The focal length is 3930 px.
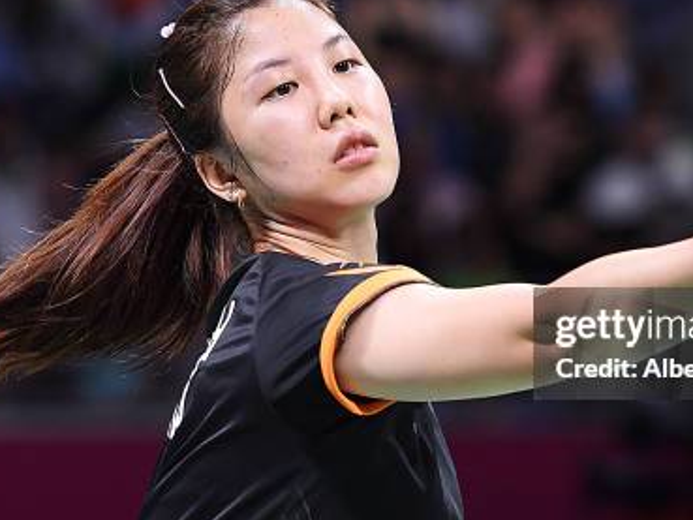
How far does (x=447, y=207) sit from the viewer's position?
13994 millimetres

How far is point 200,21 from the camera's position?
582cm

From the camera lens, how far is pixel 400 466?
5237 mm

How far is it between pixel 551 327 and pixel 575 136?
9736 mm

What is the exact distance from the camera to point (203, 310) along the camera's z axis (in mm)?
6320

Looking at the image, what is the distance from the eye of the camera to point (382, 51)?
14102 mm

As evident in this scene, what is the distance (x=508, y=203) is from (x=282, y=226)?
8390 millimetres

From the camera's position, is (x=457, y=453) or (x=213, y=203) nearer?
(x=213, y=203)

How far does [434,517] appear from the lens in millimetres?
5370

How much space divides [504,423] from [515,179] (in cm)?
240

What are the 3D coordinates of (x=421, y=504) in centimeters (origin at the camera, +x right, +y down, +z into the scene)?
(10, 33, 532)

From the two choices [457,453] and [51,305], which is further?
[457,453]

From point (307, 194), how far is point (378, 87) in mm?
275

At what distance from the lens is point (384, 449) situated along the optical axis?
17.0 feet

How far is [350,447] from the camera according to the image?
5.09m

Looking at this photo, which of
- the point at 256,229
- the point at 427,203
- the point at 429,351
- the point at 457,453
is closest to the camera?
the point at 429,351

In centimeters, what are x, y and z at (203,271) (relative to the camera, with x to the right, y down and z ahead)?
(-23, 2, 628)

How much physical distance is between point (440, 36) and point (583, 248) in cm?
140

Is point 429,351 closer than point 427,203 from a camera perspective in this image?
Yes

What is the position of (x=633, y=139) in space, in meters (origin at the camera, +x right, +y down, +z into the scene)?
(1.05, -0.44, 14.35)

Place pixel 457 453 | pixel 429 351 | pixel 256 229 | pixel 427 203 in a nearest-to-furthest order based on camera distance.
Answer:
1. pixel 429 351
2. pixel 256 229
3. pixel 457 453
4. pixel 427 203

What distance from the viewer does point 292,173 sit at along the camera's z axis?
5424mm

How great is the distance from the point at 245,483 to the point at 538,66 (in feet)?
32.1
